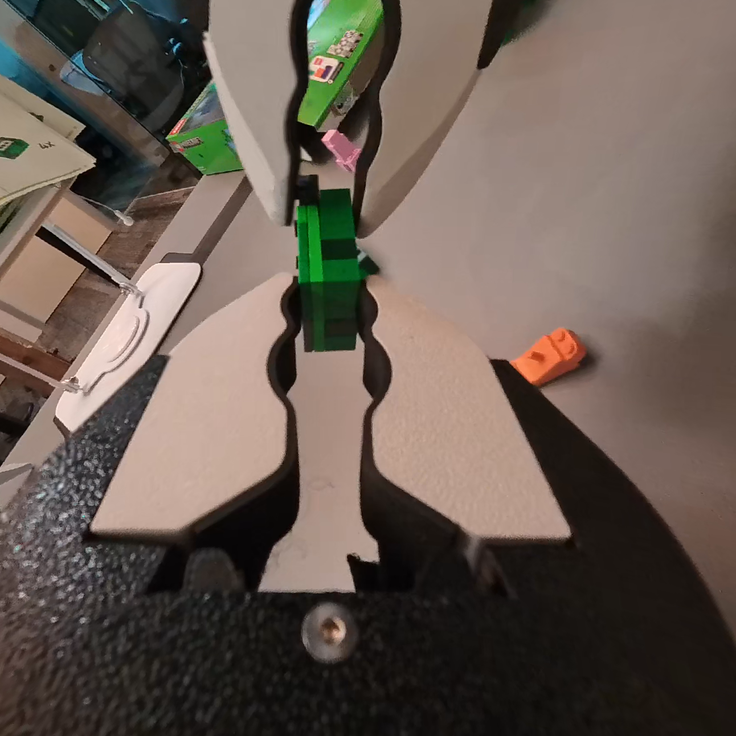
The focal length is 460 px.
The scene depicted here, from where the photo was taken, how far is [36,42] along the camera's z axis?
2.75 meters

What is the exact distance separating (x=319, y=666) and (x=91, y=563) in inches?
1.27

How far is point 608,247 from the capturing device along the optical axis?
0.24 metres

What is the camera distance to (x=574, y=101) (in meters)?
0.29

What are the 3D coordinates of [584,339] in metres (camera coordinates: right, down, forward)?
(0.098, -0.016, 0.224)

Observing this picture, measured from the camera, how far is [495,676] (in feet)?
0.17

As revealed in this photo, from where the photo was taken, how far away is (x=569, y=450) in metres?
0.08

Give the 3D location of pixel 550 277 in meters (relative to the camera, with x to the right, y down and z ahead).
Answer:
(0.094, -0.051, 0.247)

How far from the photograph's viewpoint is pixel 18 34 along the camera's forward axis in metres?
2.67

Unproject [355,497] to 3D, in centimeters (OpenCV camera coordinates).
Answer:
(-0.9, 6.5, 25.5)

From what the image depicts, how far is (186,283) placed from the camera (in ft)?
1.64

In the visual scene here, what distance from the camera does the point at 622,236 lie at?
9.26 inches

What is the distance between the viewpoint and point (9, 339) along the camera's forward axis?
206.5cm
